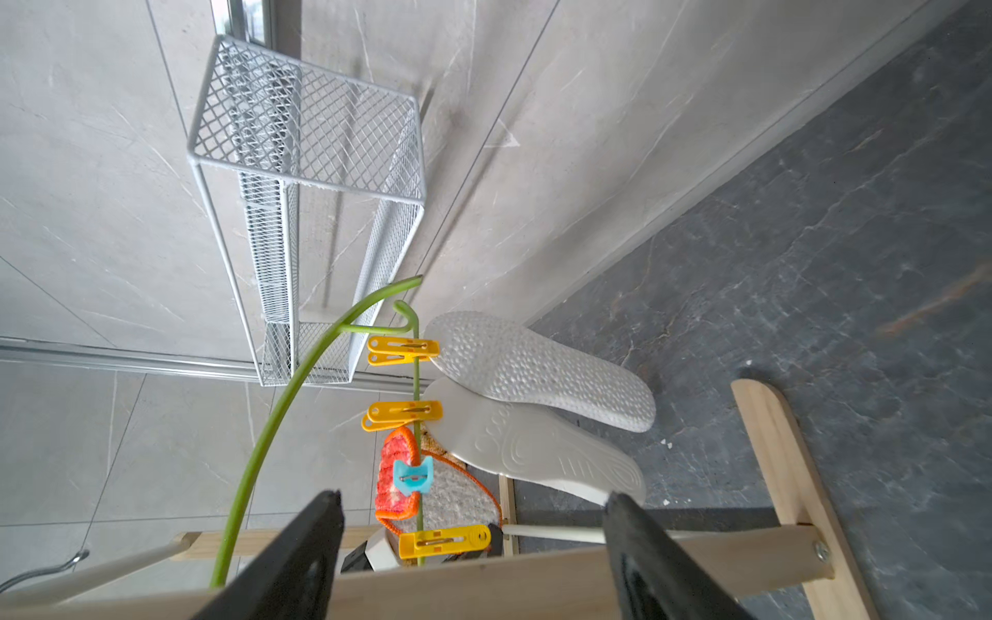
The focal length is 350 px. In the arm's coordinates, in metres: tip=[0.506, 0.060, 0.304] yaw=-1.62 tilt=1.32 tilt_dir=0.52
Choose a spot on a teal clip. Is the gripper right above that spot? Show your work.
Teal clip: pixel (412, 476)
Spot straight below the gripper: (923, 513)
Offset right in the picture ≈ -0.161 m
Offset up in the picture ≈ 0.018 m
Picture right, in the arm's axes = (cos(yaw), sin(yaw)) = (cos(-1.62), sin(-1.62)) = (-0.049, -0.999)
Picture up, in the arm's axes = (-sin(yaw), cos(yaw)) = (0.999, -0.049)
Move = offset right × picture right + offset up × picture up = -0.161 × (-0.049, -0.999) + 0.018 × (0.999, -0.049) = (0.026, 0.160) m
Target = tip + move = (0.506, 0.060) + (0.026, 0.160) = (0.532, 0.220) m
Distance to move = √(0.026² + 0.160²) = 0.162 m
Lined up (within 0.02 m)? 0.162 ≥ 0.02, so no
